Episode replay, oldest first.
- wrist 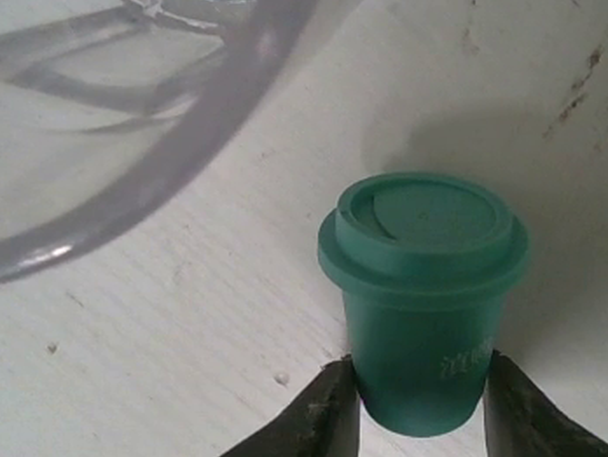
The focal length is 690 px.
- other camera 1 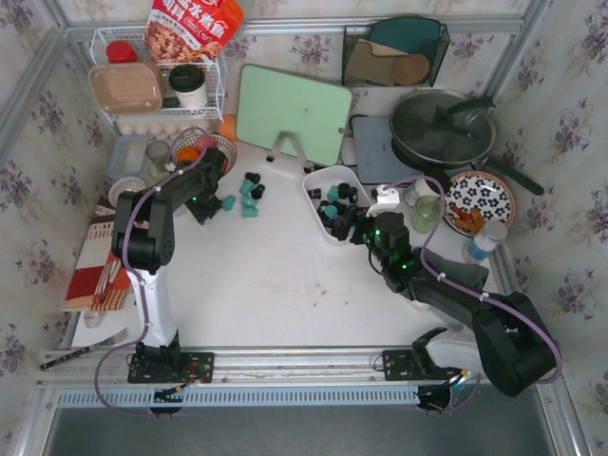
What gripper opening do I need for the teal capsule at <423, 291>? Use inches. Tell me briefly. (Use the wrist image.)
Roughly 1.3 in.
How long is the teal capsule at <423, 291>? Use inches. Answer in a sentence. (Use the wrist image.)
I'd guess 1.8 in.
